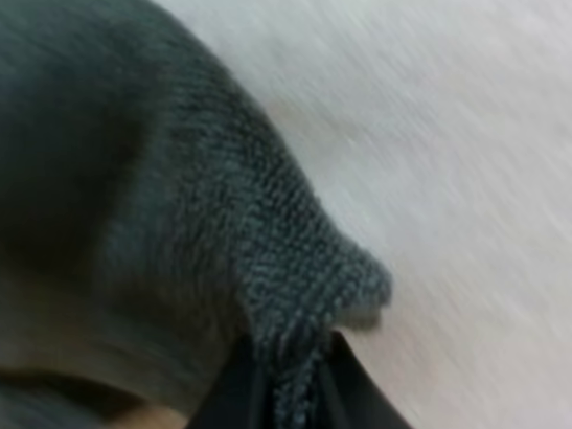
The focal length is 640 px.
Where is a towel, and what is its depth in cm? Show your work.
Pixel: (112, 182)
Edge pixels: (87, 378), (170, 16)
Size in pixels = √((170 - 87)² + (378 - 16)²) = 371 px
Real size ≈ 14.4 cm
Depth = focal length · real size / size in pixels = 640 · 14.4 / 371 = 24.8 cm
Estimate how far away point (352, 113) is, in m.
0.284
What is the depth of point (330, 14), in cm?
28.2
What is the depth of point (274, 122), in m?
0.270
